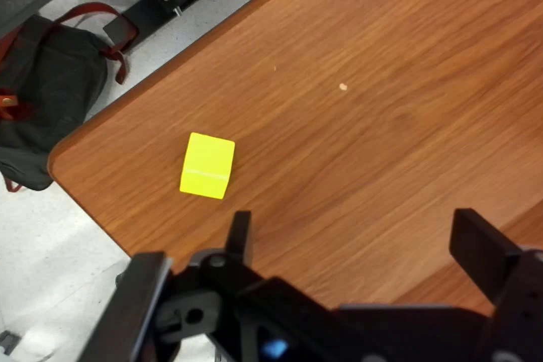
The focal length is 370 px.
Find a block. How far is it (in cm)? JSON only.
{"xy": [207, 165], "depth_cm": 24.2}
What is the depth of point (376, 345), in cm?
7.3
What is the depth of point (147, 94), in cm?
23.4
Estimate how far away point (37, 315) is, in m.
1.017
